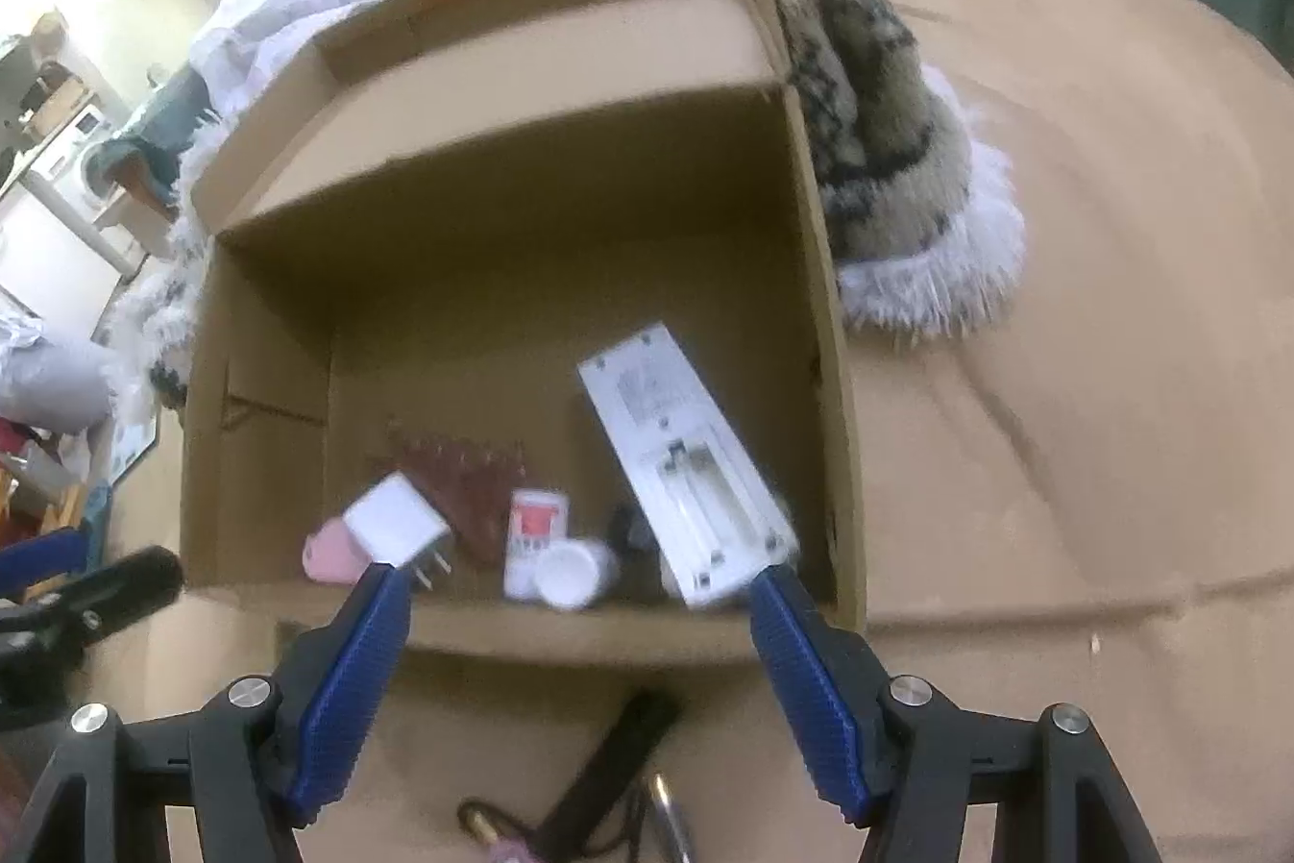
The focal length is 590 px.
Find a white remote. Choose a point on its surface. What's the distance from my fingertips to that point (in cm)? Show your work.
Where the fingertips would meet: pixel (589, 585), depth: about 12.9 cm
White remote: pixel (685, 468), depth: about 22.2 cm
Ahead = object depth - fingertip depth = 22.2 - 12.9 = 9.3 cm
Right of the fingertips: about 3.7 cm
Down from the fingertips: about -1.9 cm
Straight-line distance = sqrt(ahead^2 + right^2 + down^2) = sqrt(9.3^2 + 3.7^2 + (-1.9)^2) = 10.2 cm
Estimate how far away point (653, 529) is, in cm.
21.3
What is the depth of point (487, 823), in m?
0.215
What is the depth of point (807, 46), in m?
0.255
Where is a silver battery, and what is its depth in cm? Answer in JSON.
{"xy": [669, 817], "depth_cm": 19.6}
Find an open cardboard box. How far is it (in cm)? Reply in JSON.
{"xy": [512, 635], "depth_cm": 18.9}
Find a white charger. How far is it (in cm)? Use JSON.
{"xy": [396, 525], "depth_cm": 27.7}
